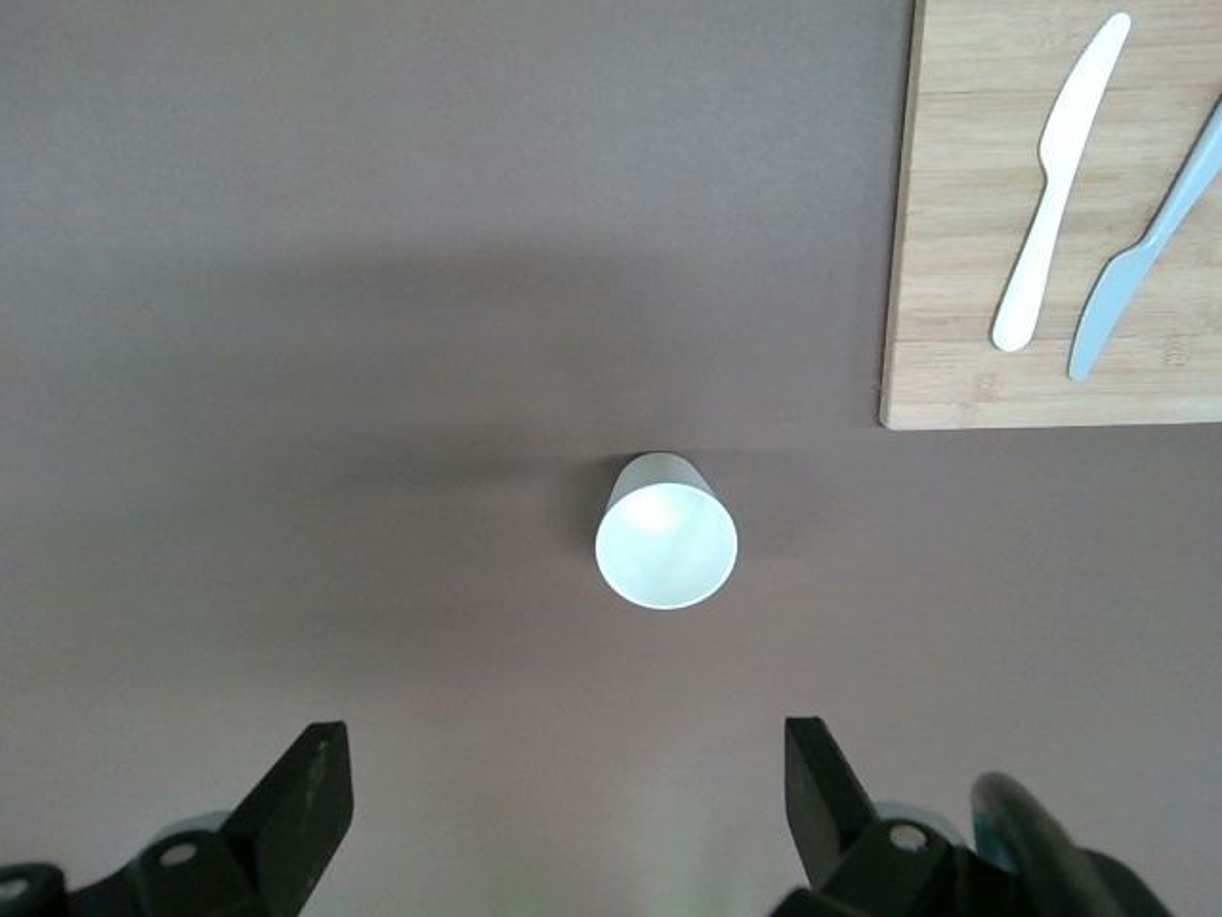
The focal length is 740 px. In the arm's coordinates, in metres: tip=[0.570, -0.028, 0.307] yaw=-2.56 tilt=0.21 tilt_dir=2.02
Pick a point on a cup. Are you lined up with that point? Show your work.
Cup: at (667, 537)
Going straight down, the gripper lands at: (605, 395)
Offset right in the image: about 0.037 m
Offset up in the image: about -0.087 m
Image right, in the arm's axes = (cos(yaw), sin(yaw)) = (cos(-2.56), sin(-2.56)) = (-0.836, -0.549)
Image up, in the arm's axes = (-sin(yaw), cos(yaw)) = (0.549, -0.836)
Move = offset right * image right + offset up * image up = 0.037 * (-0.836, -0.549) + (-0.087) * (0.549, -0.836) = (-0.079, 0.052) m
Goal = tip + move = (0.570, -0.028) + (-0.079, 0.052) = (0.491, 0.024) m
Length of the move = sqrt((-0.079)^2 + 0.052^2) = 0.095 m
Lined up (within 0.02 m)? 0.095 >= 0.02, so no
